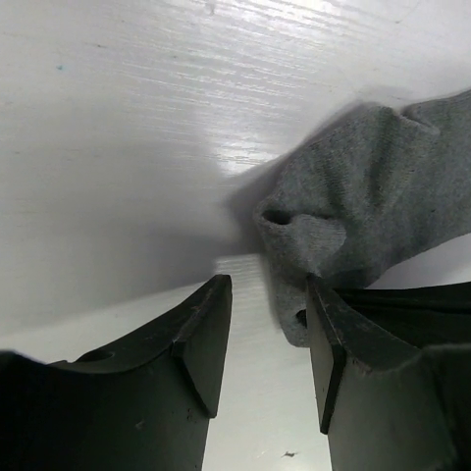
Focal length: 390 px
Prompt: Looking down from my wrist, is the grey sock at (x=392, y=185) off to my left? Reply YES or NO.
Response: NO

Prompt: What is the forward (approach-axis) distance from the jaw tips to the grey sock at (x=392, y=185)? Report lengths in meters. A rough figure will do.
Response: 0.04 m

